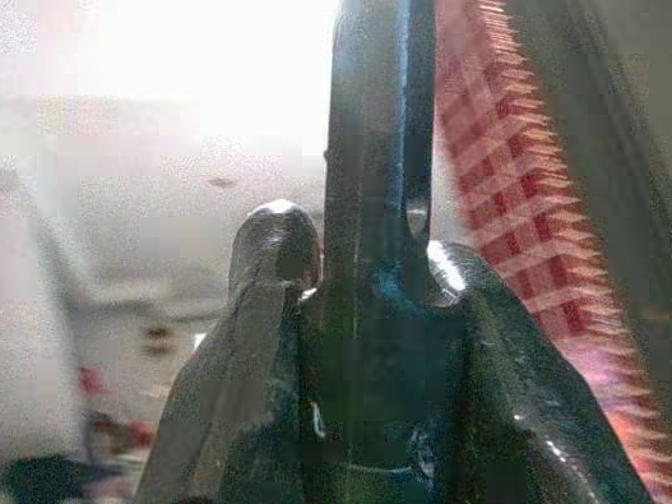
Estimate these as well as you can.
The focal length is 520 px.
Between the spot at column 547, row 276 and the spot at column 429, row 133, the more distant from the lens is the spot at column 547, row 276.
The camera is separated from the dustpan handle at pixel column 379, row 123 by 6.5 cm.
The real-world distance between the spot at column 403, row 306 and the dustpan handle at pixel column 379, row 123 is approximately 2.3 cm.
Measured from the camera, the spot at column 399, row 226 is 6.5 cm away.
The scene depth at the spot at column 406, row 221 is 6.5 cm.
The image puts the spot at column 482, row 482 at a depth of 6.1 cm.
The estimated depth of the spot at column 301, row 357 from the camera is 6.8 cm.
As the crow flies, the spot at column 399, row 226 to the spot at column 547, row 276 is 53.1 cm.
